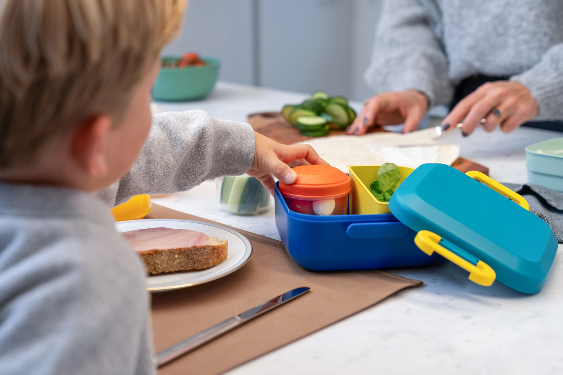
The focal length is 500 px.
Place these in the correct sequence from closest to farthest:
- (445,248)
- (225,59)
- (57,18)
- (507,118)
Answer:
(57,18) < (445,248) < (507,118) < (225,59)

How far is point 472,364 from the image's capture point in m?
0.52

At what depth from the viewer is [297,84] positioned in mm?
3964

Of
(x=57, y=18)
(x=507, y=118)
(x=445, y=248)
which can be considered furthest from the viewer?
(x=507, y=118)

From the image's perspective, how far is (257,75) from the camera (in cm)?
386

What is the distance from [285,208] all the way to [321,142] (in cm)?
67

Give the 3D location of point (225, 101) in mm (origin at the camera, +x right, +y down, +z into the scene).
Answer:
(-226, -348, 2020)

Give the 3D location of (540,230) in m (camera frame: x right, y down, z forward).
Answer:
(0.35, 0.06, 0.68)

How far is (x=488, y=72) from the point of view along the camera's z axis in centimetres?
166

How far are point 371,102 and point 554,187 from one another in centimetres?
66

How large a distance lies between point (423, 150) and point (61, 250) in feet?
3.36

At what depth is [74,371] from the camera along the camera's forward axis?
38cm

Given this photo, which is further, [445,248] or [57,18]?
[445,248]

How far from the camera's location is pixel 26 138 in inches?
14.4

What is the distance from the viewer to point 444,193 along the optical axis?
0.65m

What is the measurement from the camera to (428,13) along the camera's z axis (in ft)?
5.90

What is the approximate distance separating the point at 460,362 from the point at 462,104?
39.1 inches

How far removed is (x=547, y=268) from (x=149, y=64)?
0.54 metres

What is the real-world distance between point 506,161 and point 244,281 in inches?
35.3

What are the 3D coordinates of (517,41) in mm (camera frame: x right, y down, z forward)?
(728, -452, 1547)

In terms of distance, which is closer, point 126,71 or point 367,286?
point 126,71

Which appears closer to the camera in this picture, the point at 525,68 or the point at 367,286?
the point at 367,286

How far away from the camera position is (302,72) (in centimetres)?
396
